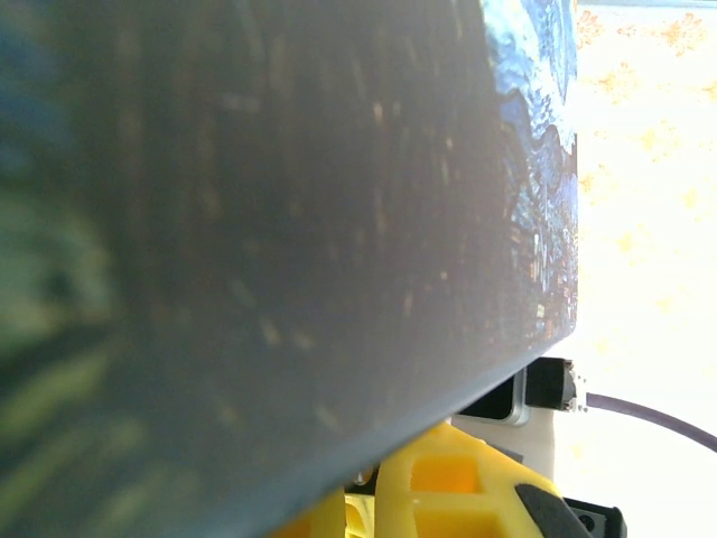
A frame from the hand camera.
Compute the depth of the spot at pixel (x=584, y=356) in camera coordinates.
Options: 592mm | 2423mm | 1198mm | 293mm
592mm
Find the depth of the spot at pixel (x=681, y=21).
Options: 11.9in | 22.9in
22.9in
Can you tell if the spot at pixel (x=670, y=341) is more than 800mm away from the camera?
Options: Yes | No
No
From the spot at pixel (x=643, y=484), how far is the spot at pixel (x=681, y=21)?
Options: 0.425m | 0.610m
0.610m
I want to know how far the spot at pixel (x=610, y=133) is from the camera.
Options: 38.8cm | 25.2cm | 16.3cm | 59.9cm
59.9cm
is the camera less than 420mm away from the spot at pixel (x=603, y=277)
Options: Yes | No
No
